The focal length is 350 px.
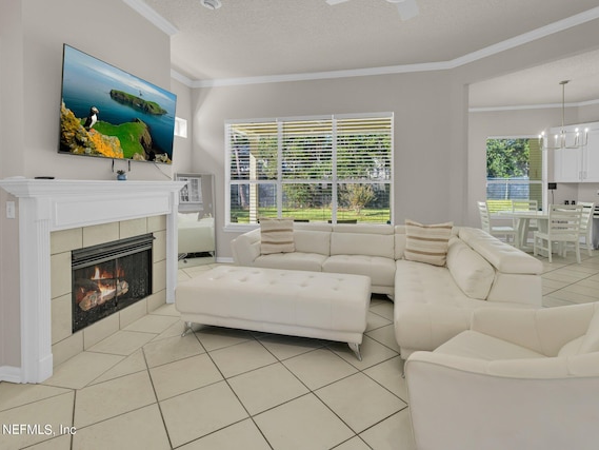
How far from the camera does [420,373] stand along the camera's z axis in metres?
1.32

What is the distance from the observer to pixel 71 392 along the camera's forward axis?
6.97ft

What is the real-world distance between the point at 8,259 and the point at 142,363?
1100 millimetres

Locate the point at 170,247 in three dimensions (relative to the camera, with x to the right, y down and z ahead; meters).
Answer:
(-1.39, 0.24, 3.76)

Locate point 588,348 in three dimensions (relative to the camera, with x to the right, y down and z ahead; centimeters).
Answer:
(104, 44, 127)

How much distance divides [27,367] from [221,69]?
4272 millimetres

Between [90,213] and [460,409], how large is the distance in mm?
2659

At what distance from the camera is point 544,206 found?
7.48 meters

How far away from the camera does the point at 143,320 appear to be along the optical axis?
3.30 meters

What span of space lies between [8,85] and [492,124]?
7.97 metres

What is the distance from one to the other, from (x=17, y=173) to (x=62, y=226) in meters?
0.42

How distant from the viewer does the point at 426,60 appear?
15.7 feet

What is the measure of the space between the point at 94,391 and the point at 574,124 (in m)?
8.99

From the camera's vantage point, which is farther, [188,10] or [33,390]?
[188,10]

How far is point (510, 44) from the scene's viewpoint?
13.7ft

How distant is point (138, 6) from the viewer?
324cm

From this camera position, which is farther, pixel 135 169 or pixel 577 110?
pixel 577 110

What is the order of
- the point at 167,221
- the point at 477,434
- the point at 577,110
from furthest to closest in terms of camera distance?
the point at 577,110
the point at 167,221
the point at 477,434

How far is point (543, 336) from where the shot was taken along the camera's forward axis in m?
1.76

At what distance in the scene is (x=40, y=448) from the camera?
1657mm

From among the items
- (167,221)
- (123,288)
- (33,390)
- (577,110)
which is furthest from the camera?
(577,110)

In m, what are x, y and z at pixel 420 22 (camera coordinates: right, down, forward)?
(1.27, -2.12, 3.70)

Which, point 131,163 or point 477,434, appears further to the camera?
point 131,163
